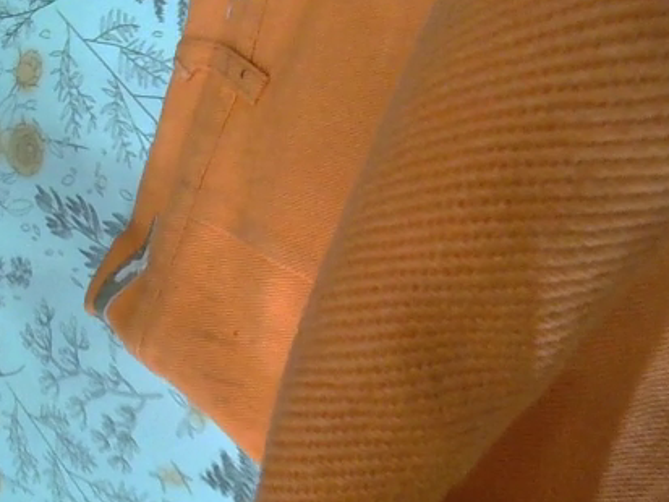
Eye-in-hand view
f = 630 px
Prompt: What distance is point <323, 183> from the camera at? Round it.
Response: about 21 centimeters

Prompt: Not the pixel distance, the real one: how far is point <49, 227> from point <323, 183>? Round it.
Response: about 17 centimeters

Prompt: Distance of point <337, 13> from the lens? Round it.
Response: about 21 centimeters

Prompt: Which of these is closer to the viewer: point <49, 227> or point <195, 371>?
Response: point <195, 371>

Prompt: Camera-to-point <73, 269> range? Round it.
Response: about 31 centimeters

